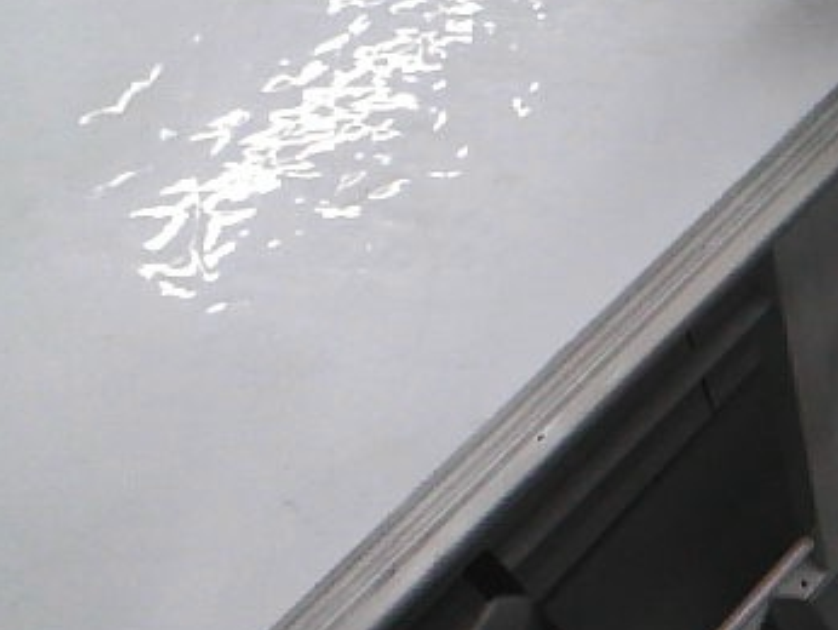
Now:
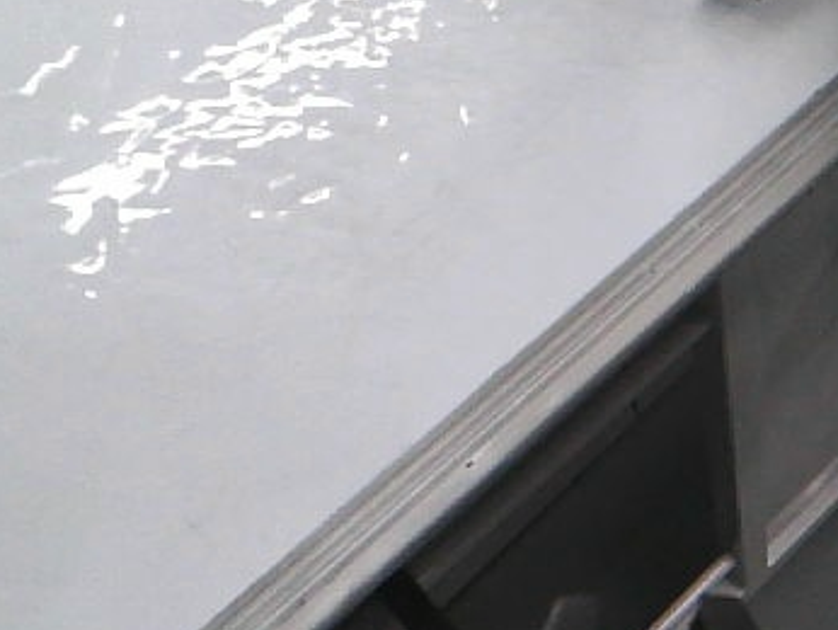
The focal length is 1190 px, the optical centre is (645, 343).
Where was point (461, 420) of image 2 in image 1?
[530, 397]
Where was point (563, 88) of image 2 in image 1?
[609, 77]
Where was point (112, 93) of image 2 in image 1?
[194, 105]
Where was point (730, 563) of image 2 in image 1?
[808, 546]
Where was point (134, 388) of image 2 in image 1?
[229, 378]
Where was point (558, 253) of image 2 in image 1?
[613, 234]
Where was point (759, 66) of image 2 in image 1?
[797, 45]
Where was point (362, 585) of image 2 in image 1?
[446, 554]
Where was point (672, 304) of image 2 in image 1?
[725, 277]
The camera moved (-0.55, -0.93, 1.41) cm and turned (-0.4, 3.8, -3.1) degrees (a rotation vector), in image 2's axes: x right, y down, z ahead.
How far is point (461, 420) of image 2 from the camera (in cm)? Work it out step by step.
Match in image 1: (530, 397)
Lens distortion: small
With the camera's turn undone = (530, 397) rotated by (0.4, -3.8, 3.1) degrees = (447, 381)
Parallax in y = 381 - 420 = -39 px
Pixels from centre = 381 - 343 = 38 px
Depth = (focal length × move down - pixels from centre × move ahead) / parallax = (1190 × (-0.93) - 38 × 1.41) / (-39) = (-1106.7 - 53.58) / (-39) = -1160.28 / (-39) = 29.8 cm
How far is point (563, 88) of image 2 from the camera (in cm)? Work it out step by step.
Match in image 1: (609, 77)
Lens distortion: small
With the camera's turn undone = (609, 77) rotated by (0.4, -3.8, 3.1) degrees = (544, 64)
Parallax in y = 64 - 88 = -24 px
Pixels from centre = 64 - 343 = -279 px
Depth = (focal length × move down - pixels from centre × move ahead) / parallax = (1190 × (-0.93) - (-279) × 1.41) / (-24) = (-1106.7 - (-393.39)) / (-24) = -713.31 / (-24) = 29.7 cm
